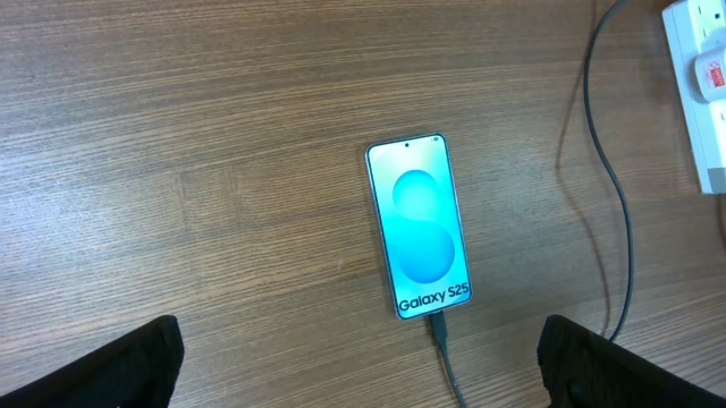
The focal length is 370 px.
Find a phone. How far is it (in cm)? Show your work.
Location: (410, 164)
Edges: (404, 139), (435, 311)
Span in pixels = √((435 − 404)² + (311 − 139)²) = 175 px
True span ≈ 14.5 cm
Depth = focal length × true span ÷ span in pixels = 370 × 14.5 ÷ 175 = 30.7 cm
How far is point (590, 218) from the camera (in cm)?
36.0
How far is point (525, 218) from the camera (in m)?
0.34
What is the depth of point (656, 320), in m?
0.39
